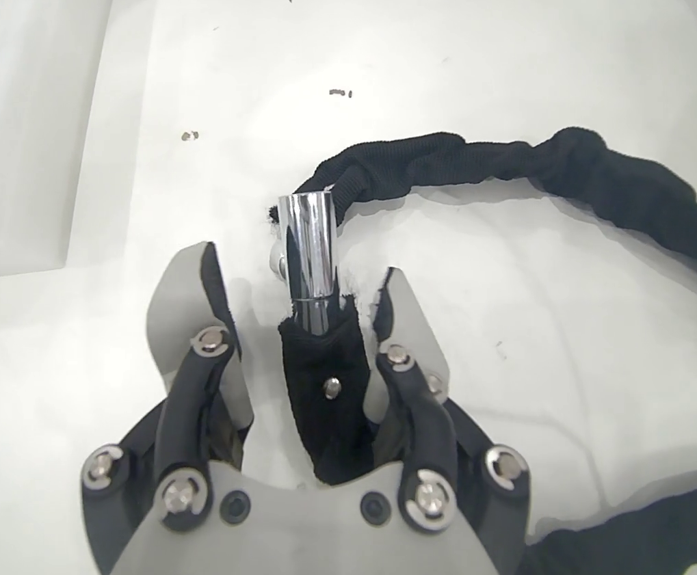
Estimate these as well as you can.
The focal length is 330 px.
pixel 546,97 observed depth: 159 mm
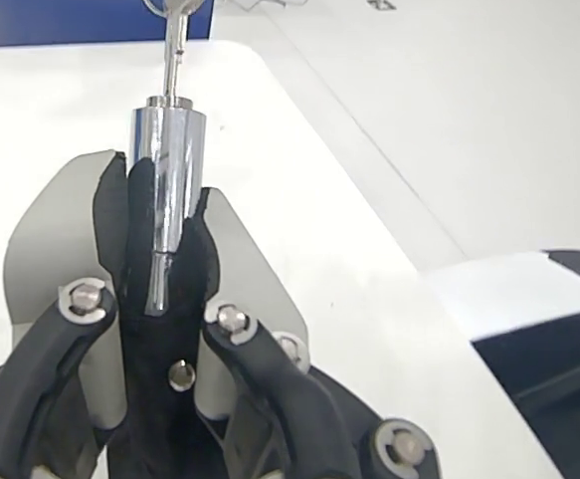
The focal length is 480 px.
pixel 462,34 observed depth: 2492 mm
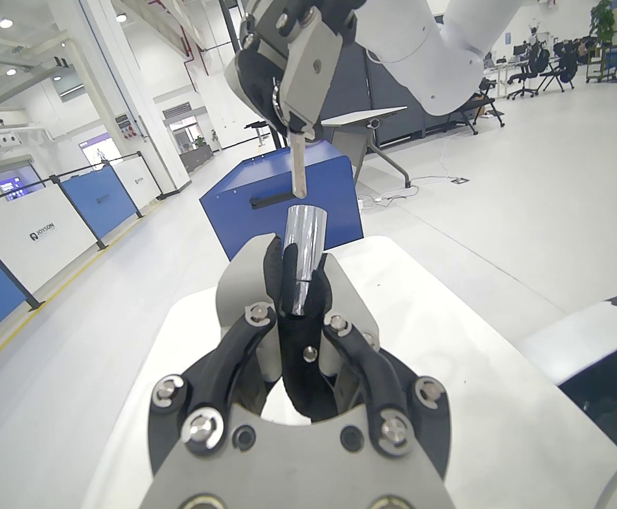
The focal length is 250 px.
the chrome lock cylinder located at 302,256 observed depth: 113 mm
